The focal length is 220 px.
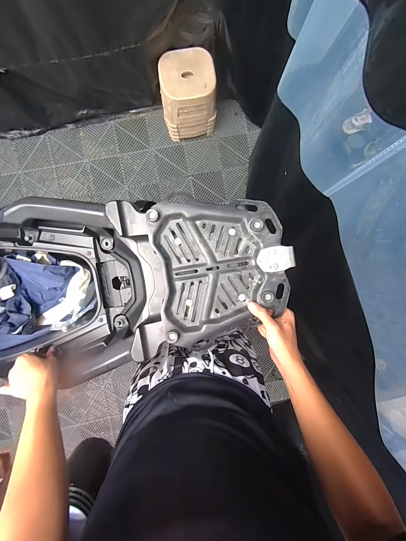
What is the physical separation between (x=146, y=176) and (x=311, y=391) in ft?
4.504

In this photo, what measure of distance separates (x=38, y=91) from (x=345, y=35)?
1288mm

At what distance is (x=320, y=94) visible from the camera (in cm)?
56.0

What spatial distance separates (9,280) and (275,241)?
2.351 ft

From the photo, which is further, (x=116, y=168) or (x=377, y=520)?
(x=116, y=168)

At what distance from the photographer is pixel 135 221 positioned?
1.390 feet

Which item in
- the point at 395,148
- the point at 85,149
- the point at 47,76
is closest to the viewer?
the point at 395,148

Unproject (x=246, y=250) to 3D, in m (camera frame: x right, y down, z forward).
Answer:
(0.084, -0.038, 0.417)

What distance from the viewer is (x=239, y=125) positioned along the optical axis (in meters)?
1.352

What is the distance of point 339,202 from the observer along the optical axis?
0.658m

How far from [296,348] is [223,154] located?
1.307 metres

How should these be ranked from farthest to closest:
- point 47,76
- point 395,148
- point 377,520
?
point 47,76 → point 395,148 → point 377,520

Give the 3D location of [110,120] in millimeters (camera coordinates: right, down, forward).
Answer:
(-562, -918, 1324)

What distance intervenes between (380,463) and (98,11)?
1.809 metres

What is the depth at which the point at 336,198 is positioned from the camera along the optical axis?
0.665 meters

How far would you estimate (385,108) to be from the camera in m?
0.397

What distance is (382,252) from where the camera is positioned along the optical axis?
53.8 centimetres

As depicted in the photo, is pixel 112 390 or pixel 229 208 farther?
pixel 112 390

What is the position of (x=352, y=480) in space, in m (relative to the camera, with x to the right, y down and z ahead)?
(0.208, 0.292, 0.302)

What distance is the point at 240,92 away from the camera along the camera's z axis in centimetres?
111.1

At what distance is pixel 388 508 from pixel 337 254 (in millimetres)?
614

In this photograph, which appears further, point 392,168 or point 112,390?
point 112,390

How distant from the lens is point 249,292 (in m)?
0.416
